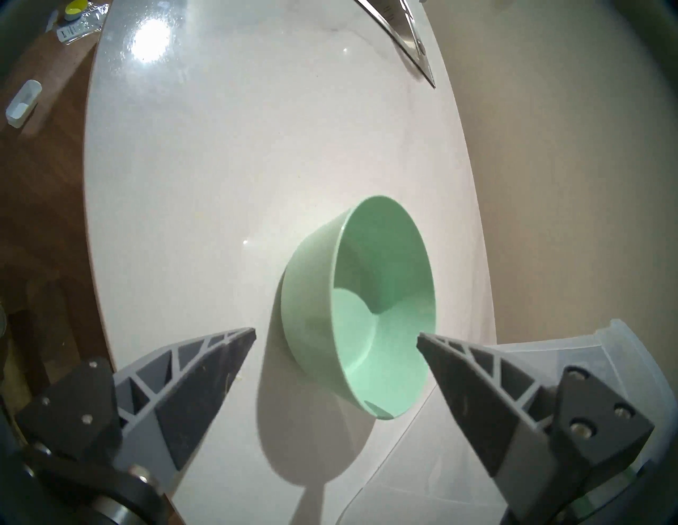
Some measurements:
The countertop at pixel (150, 41) lies at a distance from the spot at pixel (299, 60) of about 11.1cm.
From the spot at pixel (503, 269) to the spot at pixel (240, 491) it is 101.7cm.
In camera coordinates, the countertop at pixel (150, 41) has a depth of 8.9cm.
Looking through the camera, the spot at pixel (503, 269) is about 88.3cm away.
The real-world distance between the spot at pixel (354, 198) and the spot at pixel (347, 243) is approximately 4.8cm.
Depth-wise, of the spot at pixel (347, 243) and the spot at pixel (426, 416), the nearer is the spot at pixel (347, 243).
The 3D distance between the spot at pixel (426, 416) and the spot at pixel (349, 441) comes to 11.0cm.
